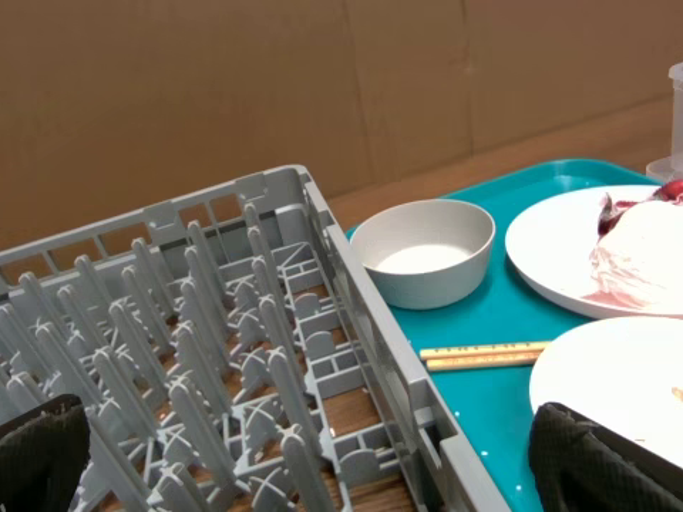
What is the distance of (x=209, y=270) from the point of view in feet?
1.43

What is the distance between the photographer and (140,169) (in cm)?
55.7

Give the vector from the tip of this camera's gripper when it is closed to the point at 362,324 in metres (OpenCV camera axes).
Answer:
(0.019, 0.006, 0.178)

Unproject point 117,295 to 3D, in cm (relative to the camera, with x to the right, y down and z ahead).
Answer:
(-23.3, 4.1, 46.5)

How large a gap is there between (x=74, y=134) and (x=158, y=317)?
283 mm

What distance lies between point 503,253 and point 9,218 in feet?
1.89

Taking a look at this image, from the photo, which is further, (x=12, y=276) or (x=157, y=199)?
(x=157, y=199)

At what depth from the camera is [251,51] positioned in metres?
0.52

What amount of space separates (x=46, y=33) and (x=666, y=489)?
0.60 meters

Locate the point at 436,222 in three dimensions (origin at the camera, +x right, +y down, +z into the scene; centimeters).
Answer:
(8.7, -3.1, 43.7)

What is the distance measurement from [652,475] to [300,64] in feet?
1.80

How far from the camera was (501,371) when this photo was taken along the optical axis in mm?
308

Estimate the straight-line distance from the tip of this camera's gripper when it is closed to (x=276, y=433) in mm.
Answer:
202

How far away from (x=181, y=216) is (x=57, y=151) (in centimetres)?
21.0

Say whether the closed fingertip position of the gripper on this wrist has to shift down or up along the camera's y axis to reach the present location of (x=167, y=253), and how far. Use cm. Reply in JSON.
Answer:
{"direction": "up", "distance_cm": 3.6}

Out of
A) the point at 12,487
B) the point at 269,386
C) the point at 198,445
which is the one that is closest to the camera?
the point at 12,487

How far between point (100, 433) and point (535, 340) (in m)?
0.28

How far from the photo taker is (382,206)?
572 mm

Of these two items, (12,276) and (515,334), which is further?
(12,276)

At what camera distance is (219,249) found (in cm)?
47.9

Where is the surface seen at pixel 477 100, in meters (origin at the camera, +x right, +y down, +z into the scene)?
(0.177, -0.204, 0.617)

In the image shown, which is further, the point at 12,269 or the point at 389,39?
the point at 389,39

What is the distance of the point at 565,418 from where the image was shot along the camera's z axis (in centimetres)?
8.7

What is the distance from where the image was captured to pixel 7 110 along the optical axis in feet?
1.62

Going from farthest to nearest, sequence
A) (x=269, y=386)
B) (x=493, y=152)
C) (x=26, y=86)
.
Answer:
(x=493, y=152), (x=26, y=86), (x=269, y=386)

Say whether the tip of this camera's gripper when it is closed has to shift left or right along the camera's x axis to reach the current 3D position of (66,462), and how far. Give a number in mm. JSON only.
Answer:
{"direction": "left", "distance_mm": 45}

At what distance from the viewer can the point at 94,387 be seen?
0.34 m
